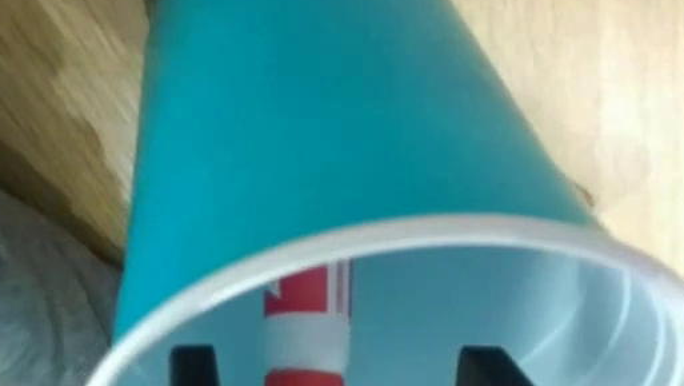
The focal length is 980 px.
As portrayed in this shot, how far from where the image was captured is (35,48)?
227 millimetres

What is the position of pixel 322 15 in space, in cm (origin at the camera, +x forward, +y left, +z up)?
(16.5, 0.4, 2.9)

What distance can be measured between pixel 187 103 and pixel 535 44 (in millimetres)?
111

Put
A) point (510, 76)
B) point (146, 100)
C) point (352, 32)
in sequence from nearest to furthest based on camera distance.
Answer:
point (352, 32)
point (146, 100)
point (510, 76)

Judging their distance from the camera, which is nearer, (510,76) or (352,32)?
(352,32)

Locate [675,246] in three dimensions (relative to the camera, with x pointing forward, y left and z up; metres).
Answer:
(0.312, -0.096, -0.017)

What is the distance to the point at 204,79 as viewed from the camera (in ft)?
0.538

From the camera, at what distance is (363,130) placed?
0.453 feet

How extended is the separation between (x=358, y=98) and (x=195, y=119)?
28 millimetres

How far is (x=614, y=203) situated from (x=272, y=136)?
17.4cm

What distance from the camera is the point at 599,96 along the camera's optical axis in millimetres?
264

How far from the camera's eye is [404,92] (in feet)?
0.482

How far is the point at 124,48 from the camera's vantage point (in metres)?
0.232

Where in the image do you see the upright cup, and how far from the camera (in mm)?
[324,102], 145 mm

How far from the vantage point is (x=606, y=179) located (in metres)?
0.285

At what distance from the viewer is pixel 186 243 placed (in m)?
0.133

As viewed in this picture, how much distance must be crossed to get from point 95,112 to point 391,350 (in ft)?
0.318

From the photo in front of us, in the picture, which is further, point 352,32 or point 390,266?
point 390,266
